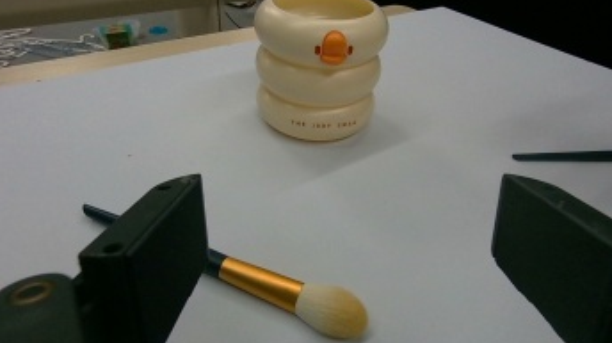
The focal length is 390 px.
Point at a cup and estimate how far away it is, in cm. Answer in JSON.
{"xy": [321, 27], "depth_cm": 25.9}
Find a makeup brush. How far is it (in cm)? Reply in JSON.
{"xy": [324, 304], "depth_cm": 19.0}
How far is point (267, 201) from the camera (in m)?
0.26
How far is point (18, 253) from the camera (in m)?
0.21
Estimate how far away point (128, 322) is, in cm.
6.9
